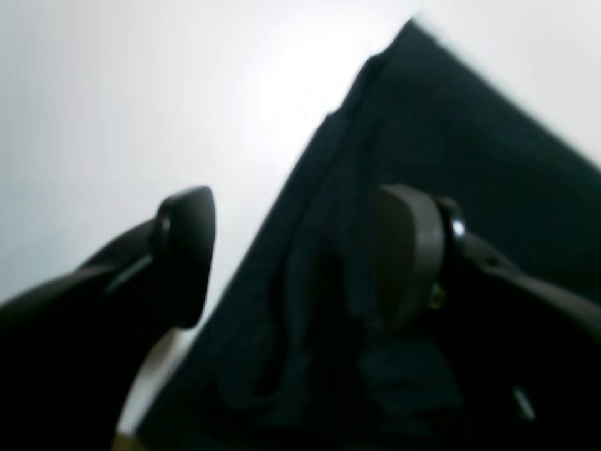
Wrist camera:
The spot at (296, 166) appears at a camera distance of 0.162 m.
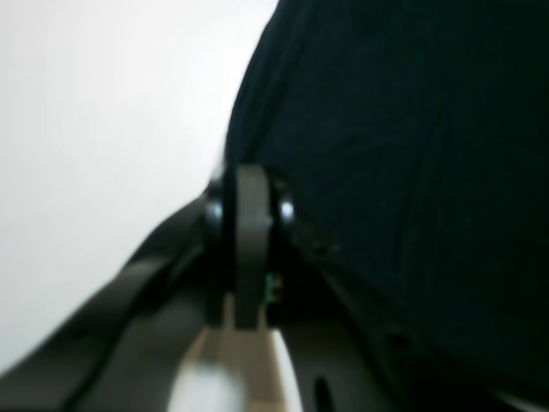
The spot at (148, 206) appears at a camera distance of 0.121 m.
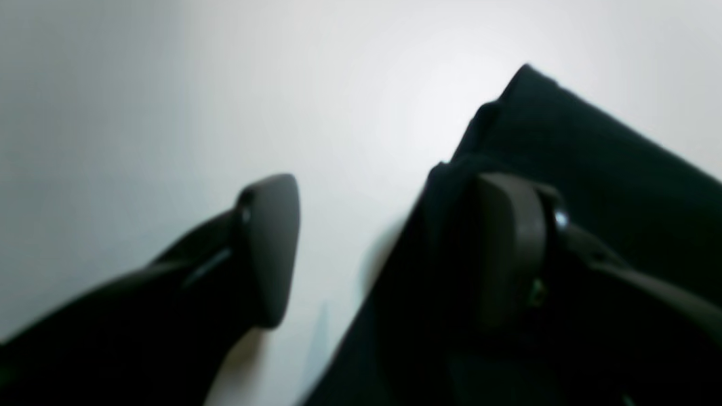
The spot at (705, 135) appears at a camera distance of 0.169 m.
